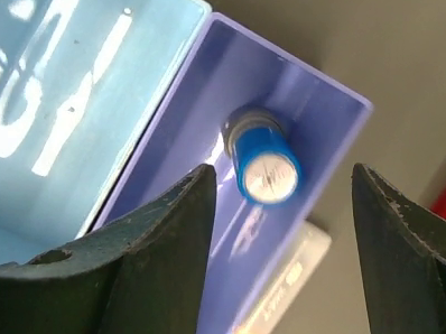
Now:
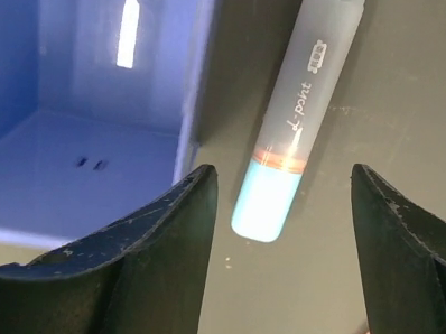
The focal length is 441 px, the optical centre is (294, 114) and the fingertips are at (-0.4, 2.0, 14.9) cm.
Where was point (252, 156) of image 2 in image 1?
[230, 331]
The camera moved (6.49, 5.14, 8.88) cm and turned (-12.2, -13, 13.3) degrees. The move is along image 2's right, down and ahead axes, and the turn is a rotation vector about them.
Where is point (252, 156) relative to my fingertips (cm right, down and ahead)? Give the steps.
In image 1: (230, 331)
Lens distortion: small
With the camera's turn undone = (230, 331) rotated by (12.2, 13, -13.3) degrees = (369, 222)
Shift in x = 369 − 252 = 117 px
Pixels from centre = 369 − 294 = 75 px
Depth = (focal length × move right − pixels from centre × move ahead) / shift = (441 × 6.49 − 75 × 8.88) / 117 = (2862.09 − 666) / 117 = 2196.09 / 117 = 18.8 cm
Right of the camera = (x − centre x) × depth / focal length = (252 − 294) × 18.8 / 441 = -1.8 cm
Down from the camera = (y − centre y) × depth / focal length = (156 − 114) × 18.8 / 441 = 1.8 cm
Offset = (right, down, depth) − fingertips = (-1.8, 1.8, 18.8) − (-0.4, 2.0, 14.9) = (-1.4, -0.2, 3.9) cm
Would the fingertips close on that exact spot? no
